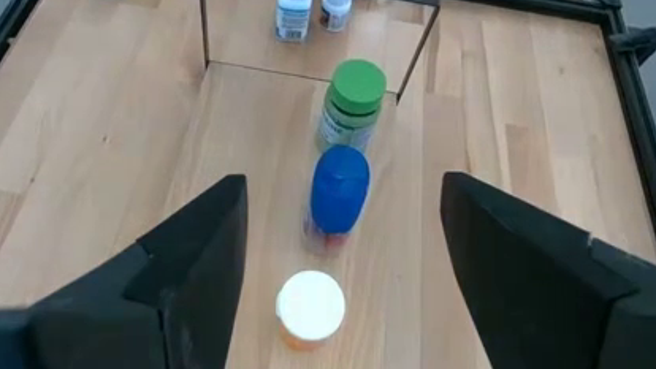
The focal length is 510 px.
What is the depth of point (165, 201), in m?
0.494
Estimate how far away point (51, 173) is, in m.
0.500
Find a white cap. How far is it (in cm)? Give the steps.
Location: (309, 300)
Edge pixels: (287, 281), (336, 330)
Span in pixels = √((336 - 287)² + (330 - 281)²) = 69 px
Physical span ≈ 4.6 cm
Distance = focal length × physical span / span in pixels = 510 × 4.6 / 69 = 34.0 cm
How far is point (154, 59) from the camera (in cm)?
58.9
